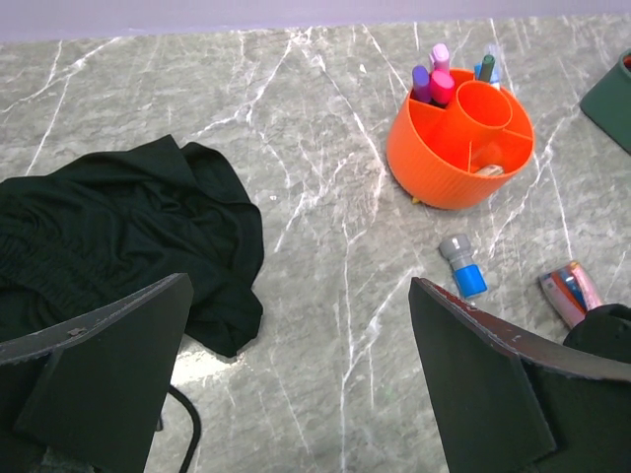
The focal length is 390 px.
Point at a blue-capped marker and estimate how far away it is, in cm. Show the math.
Location: (455, 248)
Endpoints: (449, 236), (478, 293)
Apparent size = √((478 − 449)² + (293 − 236)²) = 64 px
Real size ≈ 6.9 cm
Depth = focal length × real size ÷ apparent size = 390 × 6.9 ÷ 64 = 42.0 cm
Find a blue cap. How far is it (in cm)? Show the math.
Location: (469, 280)
Endpoints: (464, 267), (476, 294)
Apparent size = √((476 − 464)² + (294 − 267)²) = 30 px
Real size ≈ 3.1 cm
Depth = focal length × real size ÷ apparent size = 390 × 3.1 ÷ 30 = 40.3 cm
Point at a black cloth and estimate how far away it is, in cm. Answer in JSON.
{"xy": [95, 231], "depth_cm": 32.8}
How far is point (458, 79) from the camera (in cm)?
44.7
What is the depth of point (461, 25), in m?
0.636
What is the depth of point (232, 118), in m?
0.479
